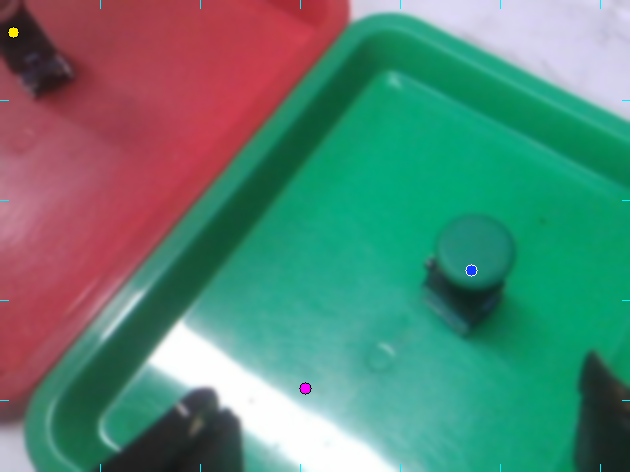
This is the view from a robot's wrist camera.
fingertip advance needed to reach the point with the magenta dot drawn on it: 20 cm
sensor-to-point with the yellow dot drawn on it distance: 37 cm
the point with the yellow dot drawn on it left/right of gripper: Left
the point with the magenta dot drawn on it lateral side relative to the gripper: Left
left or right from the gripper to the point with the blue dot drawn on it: Right
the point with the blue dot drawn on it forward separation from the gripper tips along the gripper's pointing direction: 17 cm
